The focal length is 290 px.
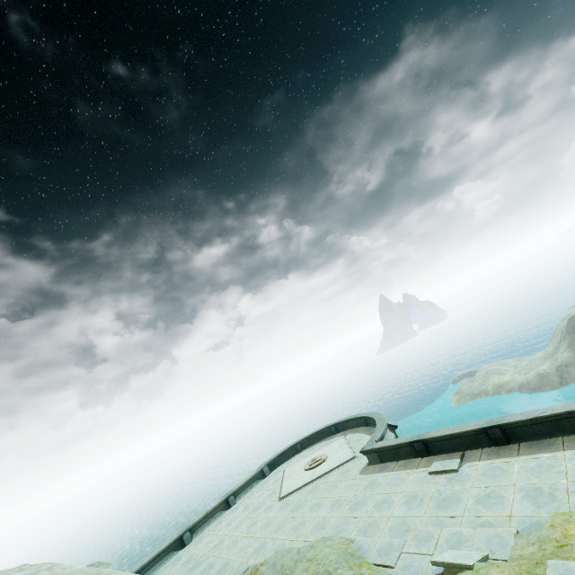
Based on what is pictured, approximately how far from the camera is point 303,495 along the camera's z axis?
1744cm

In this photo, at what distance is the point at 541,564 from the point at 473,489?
465 cm

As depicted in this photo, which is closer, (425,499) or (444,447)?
(425,499)

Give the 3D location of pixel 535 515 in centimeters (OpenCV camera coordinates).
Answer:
(722, 662, 835)

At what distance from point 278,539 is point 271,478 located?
9.96 meters

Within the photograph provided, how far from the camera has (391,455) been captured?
628 inches

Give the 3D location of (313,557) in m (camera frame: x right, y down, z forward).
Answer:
(0.95, 9.98, 10.63)

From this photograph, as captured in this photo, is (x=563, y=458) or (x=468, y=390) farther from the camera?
(x=468, y=390)

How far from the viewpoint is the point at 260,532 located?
15.7 m

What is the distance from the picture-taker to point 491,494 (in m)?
9.95

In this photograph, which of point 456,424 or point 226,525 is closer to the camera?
point 226,525

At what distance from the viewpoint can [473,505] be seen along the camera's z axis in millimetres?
9898

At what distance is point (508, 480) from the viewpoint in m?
10.2

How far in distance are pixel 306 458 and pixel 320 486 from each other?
20.7 feet

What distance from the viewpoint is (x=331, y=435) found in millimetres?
26531

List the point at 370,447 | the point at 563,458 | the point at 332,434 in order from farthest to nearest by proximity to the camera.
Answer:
the point at 332,434, the point at 370,447, the point at 563,458

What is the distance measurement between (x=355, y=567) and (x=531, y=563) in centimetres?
516

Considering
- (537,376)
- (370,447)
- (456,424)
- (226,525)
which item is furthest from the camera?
(456,424)

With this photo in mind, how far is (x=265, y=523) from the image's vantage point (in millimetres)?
16438

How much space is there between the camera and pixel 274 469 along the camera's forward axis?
2531 centimetres

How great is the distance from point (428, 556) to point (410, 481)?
4.75m

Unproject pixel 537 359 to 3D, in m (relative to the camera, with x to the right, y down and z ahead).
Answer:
(40.61, 11.74, 46.66)

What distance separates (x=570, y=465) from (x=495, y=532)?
3.66 meters
